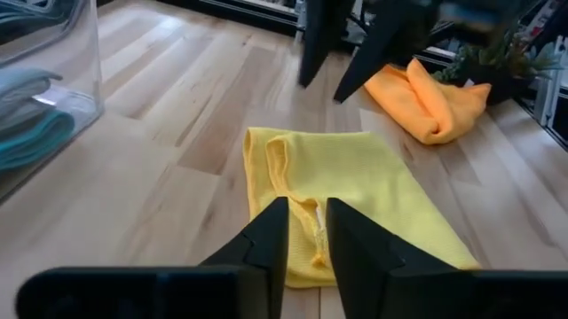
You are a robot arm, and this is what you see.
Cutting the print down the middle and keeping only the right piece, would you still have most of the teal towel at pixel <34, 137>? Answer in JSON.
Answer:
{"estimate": "no"}
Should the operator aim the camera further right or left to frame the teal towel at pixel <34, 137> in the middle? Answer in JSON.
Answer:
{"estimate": "left"}
